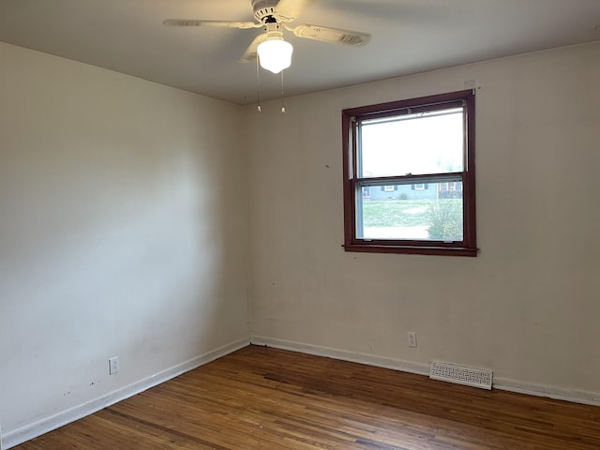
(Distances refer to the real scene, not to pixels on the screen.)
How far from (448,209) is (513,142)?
0.68 m

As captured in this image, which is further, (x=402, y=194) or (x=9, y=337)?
(x=402, y=194)

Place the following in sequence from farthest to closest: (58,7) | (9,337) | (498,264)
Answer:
(498,264)
(9,337)
(58,7)

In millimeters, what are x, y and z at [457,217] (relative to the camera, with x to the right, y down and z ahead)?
(1261, -64, 3402)

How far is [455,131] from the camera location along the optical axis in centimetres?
340

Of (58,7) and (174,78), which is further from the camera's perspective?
(174,78)

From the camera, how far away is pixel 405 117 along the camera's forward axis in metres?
3.61

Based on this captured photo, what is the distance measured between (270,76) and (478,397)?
2.91m

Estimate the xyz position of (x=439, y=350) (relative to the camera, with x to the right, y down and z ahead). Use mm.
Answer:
(1142, 1027, 3477)

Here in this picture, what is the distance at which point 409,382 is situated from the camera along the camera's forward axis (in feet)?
11.1

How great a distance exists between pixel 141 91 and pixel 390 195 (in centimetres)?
224

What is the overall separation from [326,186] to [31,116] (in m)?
2.35

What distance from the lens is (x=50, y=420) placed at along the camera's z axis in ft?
9.08

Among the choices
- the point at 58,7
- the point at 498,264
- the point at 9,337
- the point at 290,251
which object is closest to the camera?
the point at 58,7

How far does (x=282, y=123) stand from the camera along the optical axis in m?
4.19

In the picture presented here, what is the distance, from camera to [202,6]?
2.19 meters

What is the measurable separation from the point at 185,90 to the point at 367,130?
1671 millimetres

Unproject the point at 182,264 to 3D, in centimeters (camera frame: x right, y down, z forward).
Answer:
(-105, 35, 377)

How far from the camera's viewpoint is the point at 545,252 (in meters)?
3.05

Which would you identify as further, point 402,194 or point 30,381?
point 402,194

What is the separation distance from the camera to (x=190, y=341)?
3.83 metres

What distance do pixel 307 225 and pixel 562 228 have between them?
210cm

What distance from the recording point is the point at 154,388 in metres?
3.40
